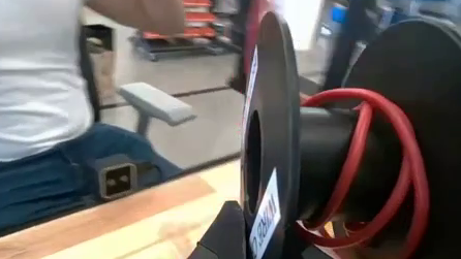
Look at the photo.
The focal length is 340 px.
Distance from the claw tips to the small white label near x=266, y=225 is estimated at 3.1cm.
